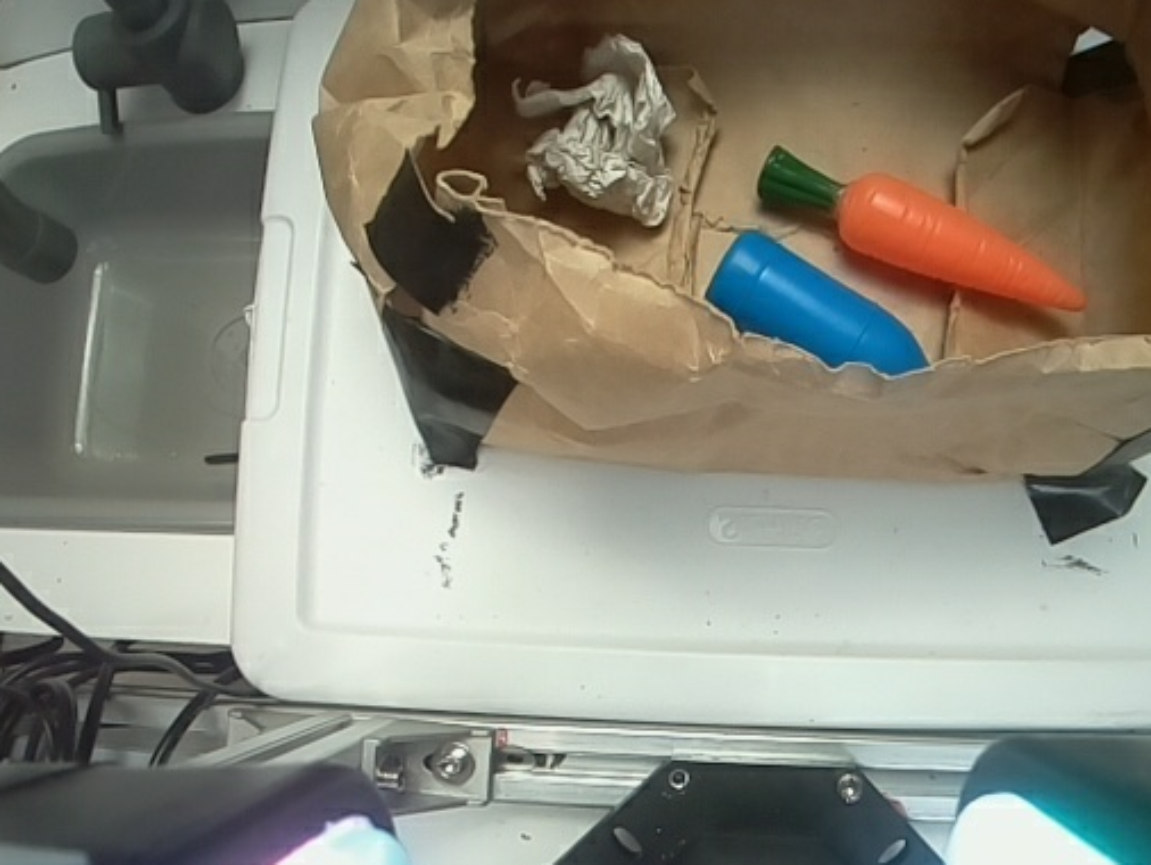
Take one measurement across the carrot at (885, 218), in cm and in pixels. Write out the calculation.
True size ≈ 12.1 cm
Endpoints: (761, 173), (1075, 287)
Apparent size = √((1075 − 761)² + (287 − 173)²) = 334 px
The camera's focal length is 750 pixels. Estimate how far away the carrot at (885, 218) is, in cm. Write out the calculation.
Distance = focal length × true size ÷ apparent size = 750 × 12.1 ÷ 334 = 27.2 cm
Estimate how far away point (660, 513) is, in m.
0.282
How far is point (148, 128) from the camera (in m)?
0.315
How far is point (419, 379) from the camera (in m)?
0.232
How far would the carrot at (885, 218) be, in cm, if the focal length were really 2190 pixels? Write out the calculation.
Distance = focal length × true size ÷ apparent size = 2190 × 12.1 ÷ 334 = 79.3 cm
